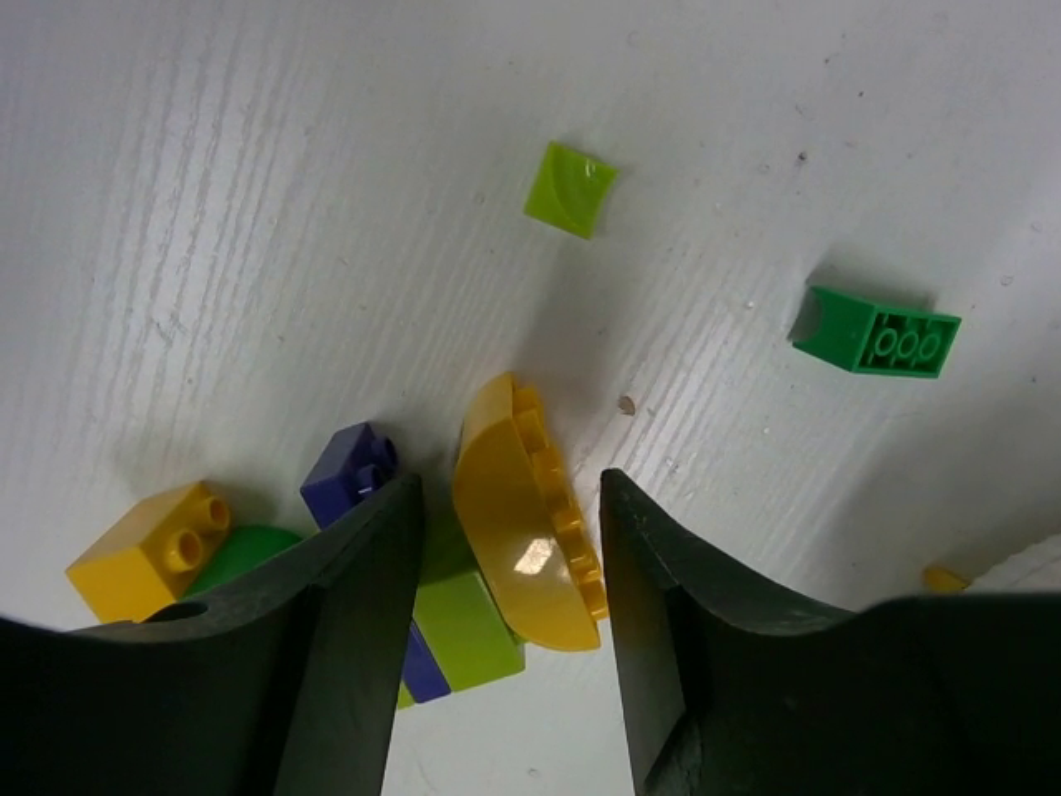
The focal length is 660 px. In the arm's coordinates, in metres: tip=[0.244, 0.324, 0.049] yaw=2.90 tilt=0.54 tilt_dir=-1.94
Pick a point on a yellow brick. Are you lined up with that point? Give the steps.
Yellow brick: at (145, 563)
Spot straight below the gripper: (510, 487)
Error right in the picture ≈ -0.078 m
Error up in the picture ≈ -0.009 m
Picture right, in the arm's axes = (cos(yaw), sin(yaw)) = (cos(2.90), sin(2.90)) = (-0.971, 0.239)
Picture up, in the arm's axes = (-sin(yaw), cos(yaw)) = (-0.239, -0.971)
Move = error right × picture right + error up × picture up = -0.078 × (-0.971, 0.239) + (-0.009) × (-0.239, -0.971) = (0.078, -0.010) m
Goal = tip + move = (0.244, 0.324) + (0.078, -0.010) = (0.322, 0.314) m
Length of the move = √(0.078² + (-0.010)²) = 0.079 m
Lined up (within 0.02 m)? 0.079 ≥ 0.02, so no
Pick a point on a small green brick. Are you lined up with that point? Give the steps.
Small green brick: at (572, 183)
Spot straight below the gripper: (510, 487)
Error right in the picture ≈ 0.016 m
Error up in the picture ≈ 0.066 m
Picture right, in the arm's axes = (cos(yaw), sin(yaw)) = (cos(2.90), sin(2.90)) = (-0.971, 0.239)
Picture up, in the arm's axes = (-sin(yaw), cos(yaw)) = (-0.239, -0.971)
Move = error right × picture right + error up × picture up = 0.016 × (-0.971, 0.239) + 0.066 × (-0.239, -0.971) = (-0.031, -0.060) m
Goal = tip + move = (0.244, 0.324) + (-0.031, -0.060) = (0.213, 0.264) m
Length of the move = √((-0.031)² + (-0.060)²) = 0.068 m
Lined up (within 0.02 m)? 0.068 ≥ 0.02, so no
